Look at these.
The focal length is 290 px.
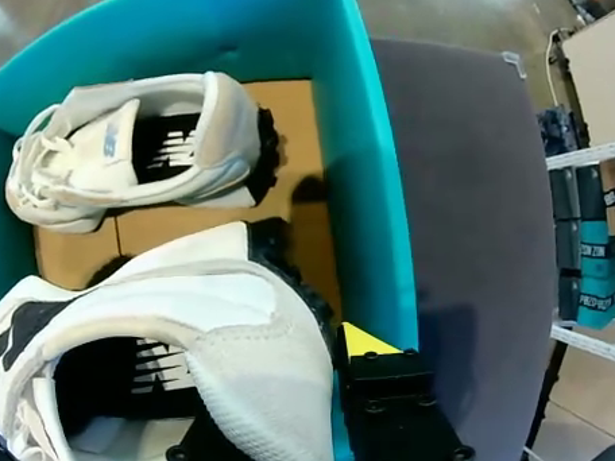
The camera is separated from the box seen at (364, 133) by 13.1 centimeters.
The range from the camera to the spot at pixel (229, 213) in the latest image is 24.5 centimeters.
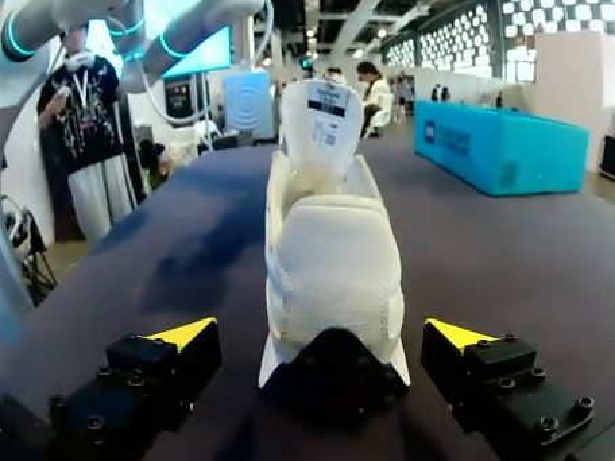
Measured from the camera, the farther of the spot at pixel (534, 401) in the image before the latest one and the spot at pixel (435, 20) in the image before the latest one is the spot at pixel (435, 20) in the image before the latest one.
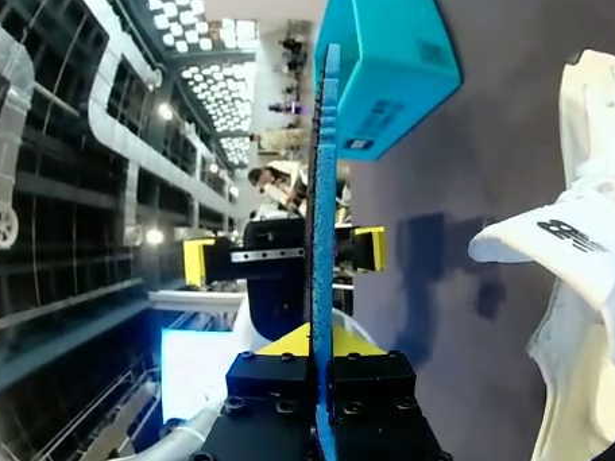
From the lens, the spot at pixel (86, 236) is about 432.6 centimeters away.
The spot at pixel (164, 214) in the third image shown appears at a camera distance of 694.0 centimeters.
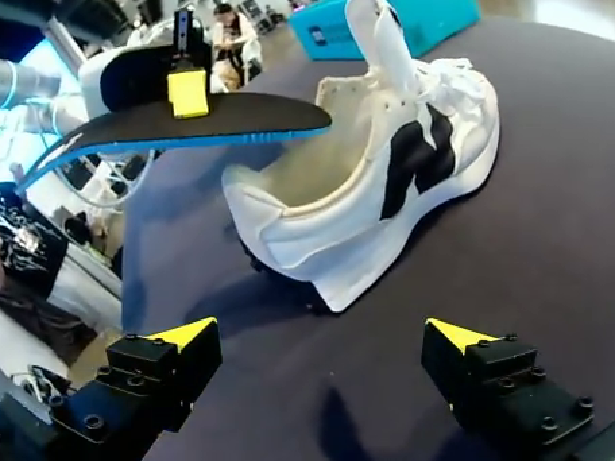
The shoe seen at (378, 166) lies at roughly 16.4 centimeters from the camera.
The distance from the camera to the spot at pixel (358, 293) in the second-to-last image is 80.8 centimeters.
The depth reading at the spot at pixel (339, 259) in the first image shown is 24.4 centimeters.
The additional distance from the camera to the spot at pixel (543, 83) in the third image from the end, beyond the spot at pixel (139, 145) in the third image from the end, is 63.2 centimeters.
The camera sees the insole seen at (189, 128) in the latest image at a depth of 13.6 centimeters.
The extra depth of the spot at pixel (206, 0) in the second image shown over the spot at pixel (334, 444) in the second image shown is 25.6 centimeters.
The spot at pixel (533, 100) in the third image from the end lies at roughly 390.9 centimeters from the camera.
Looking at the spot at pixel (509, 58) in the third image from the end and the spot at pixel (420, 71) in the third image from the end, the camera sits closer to the spot at pixel (509, 58) in the third image from the end.
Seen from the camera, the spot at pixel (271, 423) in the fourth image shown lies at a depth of 17.8 centimeters.
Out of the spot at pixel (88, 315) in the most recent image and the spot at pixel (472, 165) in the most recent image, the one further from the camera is the spot at pixel (88, 315) in the most recent image.
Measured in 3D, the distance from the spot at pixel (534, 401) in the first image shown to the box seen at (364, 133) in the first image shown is 51.7 centimeters.
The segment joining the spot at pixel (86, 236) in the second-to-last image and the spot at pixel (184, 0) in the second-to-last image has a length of 530.7 centimeters.
